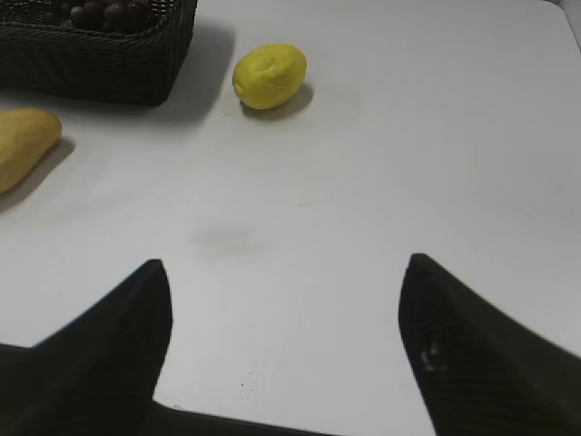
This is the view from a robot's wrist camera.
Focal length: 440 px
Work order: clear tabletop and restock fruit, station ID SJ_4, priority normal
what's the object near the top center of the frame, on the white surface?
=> It's a yellow lemon.
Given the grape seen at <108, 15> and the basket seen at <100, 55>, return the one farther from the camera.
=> The grape.
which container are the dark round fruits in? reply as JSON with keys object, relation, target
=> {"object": "dark round fruits", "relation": "in", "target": "dark woven basket"}
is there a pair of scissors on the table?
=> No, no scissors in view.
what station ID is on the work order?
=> The station ID is SJ_4.
